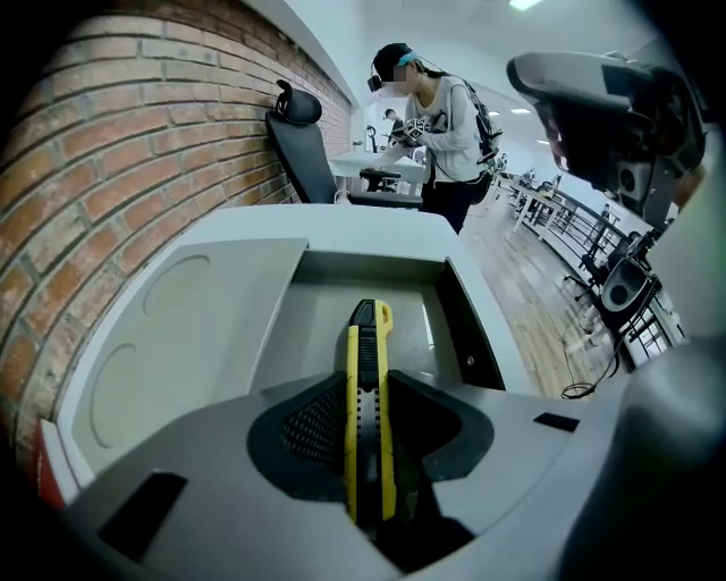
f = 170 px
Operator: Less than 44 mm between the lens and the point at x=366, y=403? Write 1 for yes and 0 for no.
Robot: 0
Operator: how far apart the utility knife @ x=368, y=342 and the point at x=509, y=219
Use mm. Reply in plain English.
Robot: A string stretched from the utility knife @ x=368, y=342 to the point at x=509, y=219 would measure 4245 mm.
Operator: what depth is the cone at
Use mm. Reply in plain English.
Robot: I can't answer that: there isn't a cone in the photo.
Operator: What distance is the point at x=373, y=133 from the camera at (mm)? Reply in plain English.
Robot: By my estimate, the point at x=373, y=133 is 2146 mm from the camera.
